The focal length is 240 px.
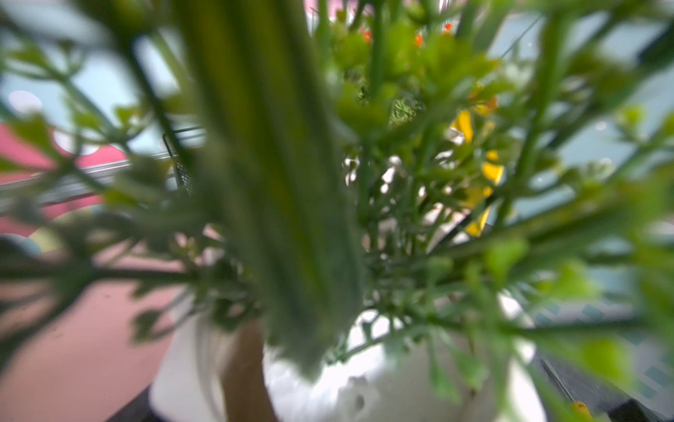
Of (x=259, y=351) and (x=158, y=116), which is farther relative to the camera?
(x=259, y=351)

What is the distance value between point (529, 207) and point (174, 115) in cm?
9.0

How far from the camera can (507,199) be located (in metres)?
0.068

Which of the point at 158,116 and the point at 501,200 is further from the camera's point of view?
the point at 501,200

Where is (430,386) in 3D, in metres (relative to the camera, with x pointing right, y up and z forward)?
(0.032, -0.060, 0.082)

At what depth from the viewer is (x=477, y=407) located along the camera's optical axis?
0.060 meters

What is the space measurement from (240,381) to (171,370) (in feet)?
0.060

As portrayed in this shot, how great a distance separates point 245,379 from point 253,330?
0.013m

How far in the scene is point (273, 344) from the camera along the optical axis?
73 mm

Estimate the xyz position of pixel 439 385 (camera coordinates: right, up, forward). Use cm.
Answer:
(3.0, -5.2, 7.2)

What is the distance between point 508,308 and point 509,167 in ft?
0.121

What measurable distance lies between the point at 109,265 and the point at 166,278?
0.012m

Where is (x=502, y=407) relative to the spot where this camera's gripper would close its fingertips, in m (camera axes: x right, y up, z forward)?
(0.040, 0.003, -0.036)

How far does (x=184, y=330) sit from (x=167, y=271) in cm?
1.8

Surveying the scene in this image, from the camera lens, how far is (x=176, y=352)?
2.58 inches

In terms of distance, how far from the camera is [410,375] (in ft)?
0.321

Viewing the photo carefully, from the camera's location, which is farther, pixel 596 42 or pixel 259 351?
pixel 259 351

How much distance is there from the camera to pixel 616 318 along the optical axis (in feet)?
0.158

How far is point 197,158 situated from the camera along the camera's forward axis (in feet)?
0.169

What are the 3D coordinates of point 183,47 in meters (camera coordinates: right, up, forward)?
(-0.030, 0.028, 0.045)

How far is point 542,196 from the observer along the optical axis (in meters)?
0.063

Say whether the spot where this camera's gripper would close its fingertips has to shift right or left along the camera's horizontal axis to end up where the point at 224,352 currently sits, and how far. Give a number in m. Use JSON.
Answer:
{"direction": "left", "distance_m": 0.037}

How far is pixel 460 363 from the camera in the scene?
0.225 feet

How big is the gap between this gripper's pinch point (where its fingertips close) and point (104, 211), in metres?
0.084
